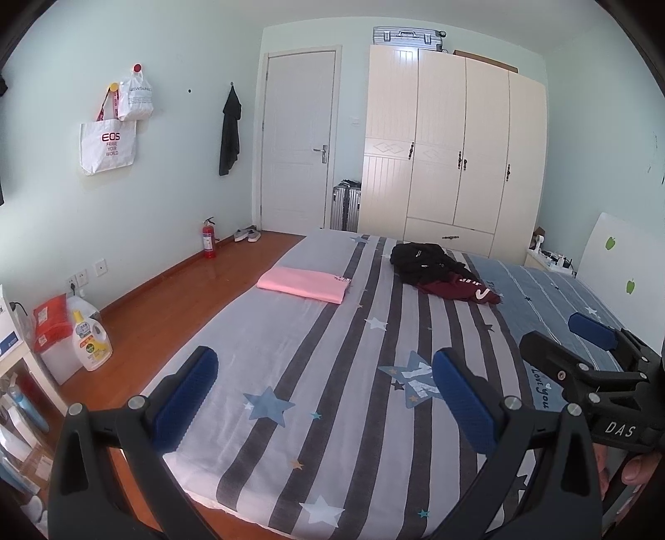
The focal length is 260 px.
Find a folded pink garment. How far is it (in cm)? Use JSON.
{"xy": [305, 284], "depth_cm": 90.1}
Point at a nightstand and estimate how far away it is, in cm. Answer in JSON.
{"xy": [537, 261], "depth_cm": 154.1}
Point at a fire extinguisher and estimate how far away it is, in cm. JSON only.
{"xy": [208, 239], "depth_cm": 216.4}
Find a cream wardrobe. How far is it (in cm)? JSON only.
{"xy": [453, 154], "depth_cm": 169.6}
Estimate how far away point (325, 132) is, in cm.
240.0
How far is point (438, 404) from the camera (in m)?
0.486
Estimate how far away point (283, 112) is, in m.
2.411
